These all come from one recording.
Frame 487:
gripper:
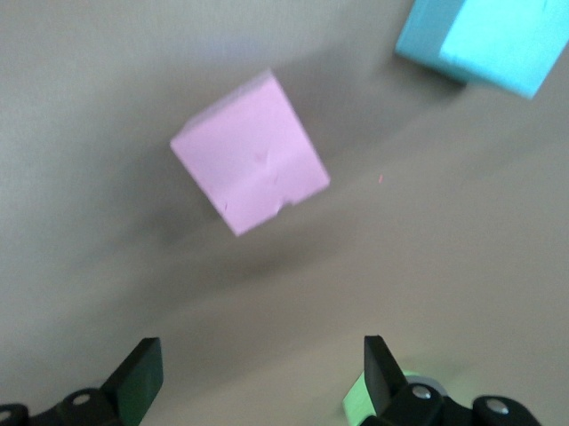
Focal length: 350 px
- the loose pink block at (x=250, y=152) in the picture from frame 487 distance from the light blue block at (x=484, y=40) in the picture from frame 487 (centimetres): 12
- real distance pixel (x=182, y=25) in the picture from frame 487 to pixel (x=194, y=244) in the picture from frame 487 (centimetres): 14
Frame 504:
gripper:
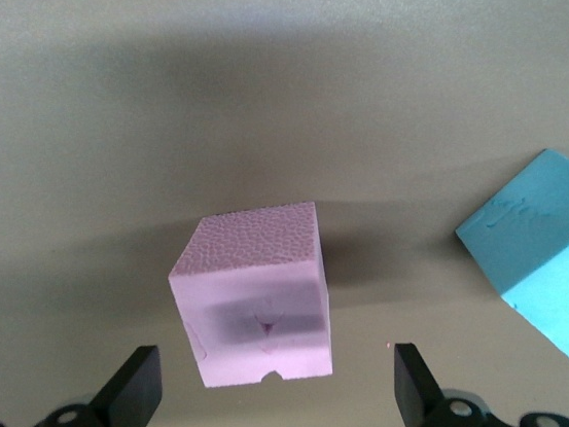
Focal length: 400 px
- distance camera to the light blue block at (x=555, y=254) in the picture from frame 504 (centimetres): 15
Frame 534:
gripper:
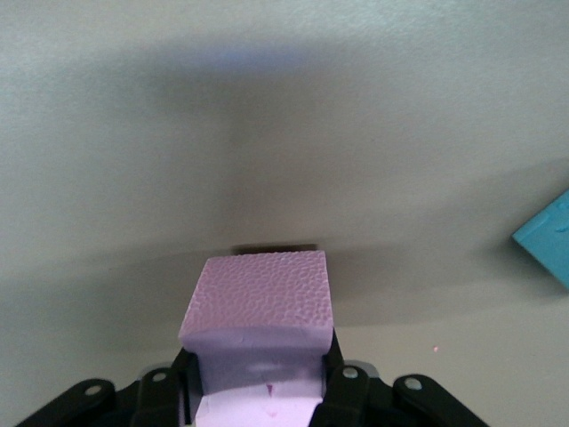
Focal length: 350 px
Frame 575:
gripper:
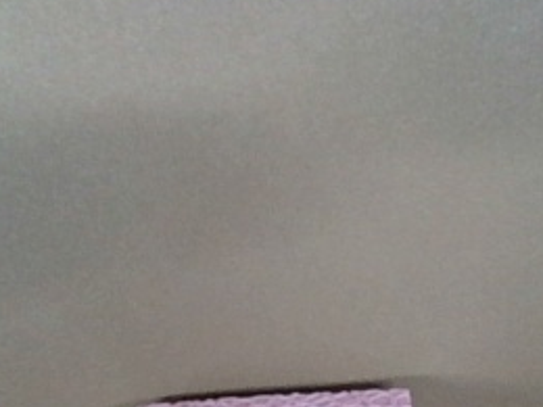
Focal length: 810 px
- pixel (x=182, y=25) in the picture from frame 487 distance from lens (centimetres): 19
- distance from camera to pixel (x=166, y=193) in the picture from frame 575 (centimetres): 17
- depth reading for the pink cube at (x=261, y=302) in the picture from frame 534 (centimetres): 13
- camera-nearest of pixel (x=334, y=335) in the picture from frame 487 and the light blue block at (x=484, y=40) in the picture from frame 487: light blue block at (x=484, y=40) in the picture from frame 487
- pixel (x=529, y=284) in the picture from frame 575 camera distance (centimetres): 17
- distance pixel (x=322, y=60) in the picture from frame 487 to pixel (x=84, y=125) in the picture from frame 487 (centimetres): 15
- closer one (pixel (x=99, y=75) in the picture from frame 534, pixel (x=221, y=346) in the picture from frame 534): pixel (x=221, y=346) in the picture from frame 534
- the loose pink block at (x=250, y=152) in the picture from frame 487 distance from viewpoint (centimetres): 17
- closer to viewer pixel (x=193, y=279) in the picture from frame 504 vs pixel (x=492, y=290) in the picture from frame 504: pixel (x=193, y=279) in the picture from frame 504
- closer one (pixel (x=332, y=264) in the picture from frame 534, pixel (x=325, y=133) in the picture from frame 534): pixel (x=325, y=133) in the picture from frame 534
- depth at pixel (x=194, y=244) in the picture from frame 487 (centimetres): 26
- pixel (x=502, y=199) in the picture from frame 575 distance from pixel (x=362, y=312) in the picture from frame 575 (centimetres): 4
